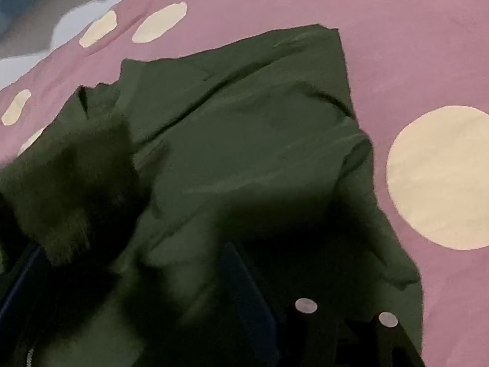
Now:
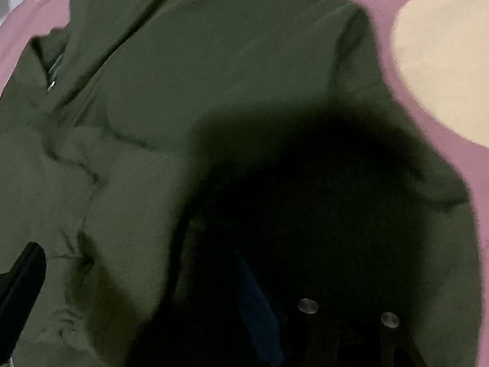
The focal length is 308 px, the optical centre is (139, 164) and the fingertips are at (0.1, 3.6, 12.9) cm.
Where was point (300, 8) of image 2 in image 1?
[323, 128]
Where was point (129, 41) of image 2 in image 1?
[181, 122]
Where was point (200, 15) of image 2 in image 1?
[246, 115]
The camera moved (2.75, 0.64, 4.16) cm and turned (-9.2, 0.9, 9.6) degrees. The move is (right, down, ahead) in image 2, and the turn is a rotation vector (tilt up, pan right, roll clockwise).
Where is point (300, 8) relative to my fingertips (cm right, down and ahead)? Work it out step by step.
Same point in image 1: (323, 128)
Lens distortion: too large to triangulate
Estimated depth ≈ 11.3 cm
Right of the camera ≈ 7.3 cm
Down from the camera ≈ -7.1 cm
Offset = (right, down, depth) − fingertips = (7.3, -7.1, 11.3) − (0.1, 3.6, 12.9) = (7.2, -10.7, -1.6) cm
Between the fingers? no
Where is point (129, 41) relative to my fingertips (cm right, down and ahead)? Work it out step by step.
Same point in image 1: (181, 122)
Lens distortion: small
With the camera's turn undone = (181, 122) rotated by (9.2, -0.9, -9.6) degrees = (165, 64)
Shift in x = 165 − 129 = 36 px
Pixels from centre = 165 − 139 = 26 px
Depth = (focal length × move right − pixels from centre × move ahead) ÷ shift = (308 × 2.75 − 26 × 4.16) ÷ 36 = (847 − 108.16) ÷ 36 = 738.84 ÷ 36 = 20.5 cm
Right of the camera ≈ -0.7 cm
Down from the camera ≈ -8.7 cm
Offset = (right, down, depth) − fingertips = (-0.7, -8.7, 20.5) − (0.1, 3.6, 12.9) = (-0.8, -12.3, 7.6) cm
Between the fingers? no
